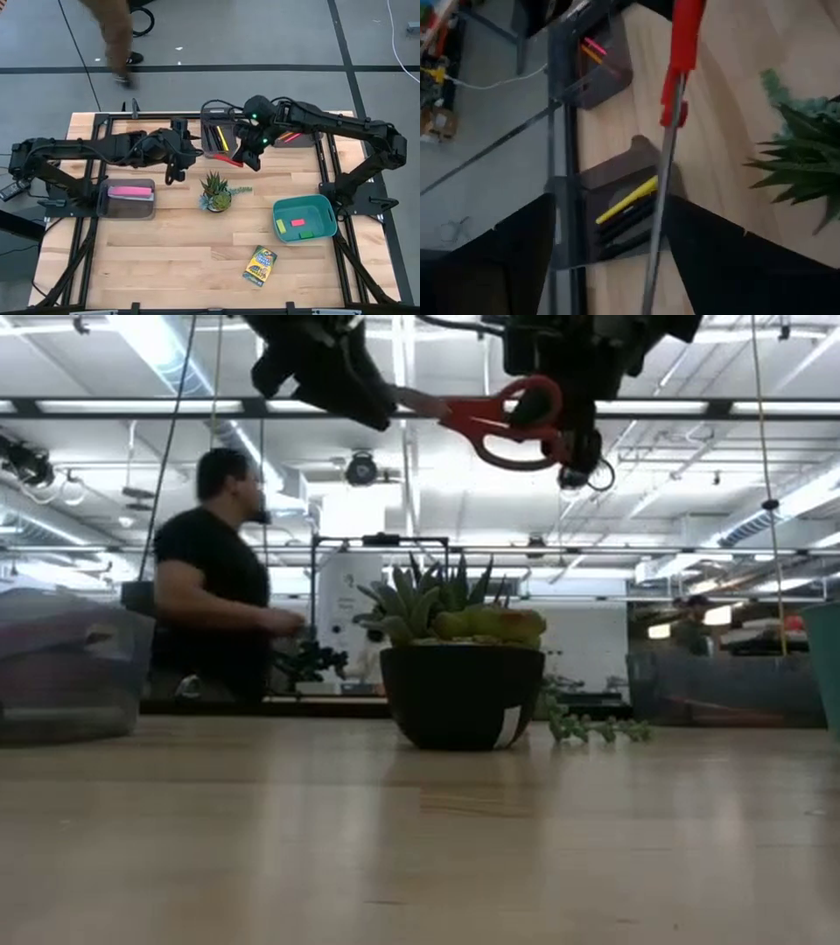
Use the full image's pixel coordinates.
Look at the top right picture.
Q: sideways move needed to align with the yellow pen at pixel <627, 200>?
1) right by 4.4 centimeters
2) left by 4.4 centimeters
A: 1
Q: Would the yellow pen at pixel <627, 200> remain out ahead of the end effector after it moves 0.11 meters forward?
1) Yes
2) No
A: 1
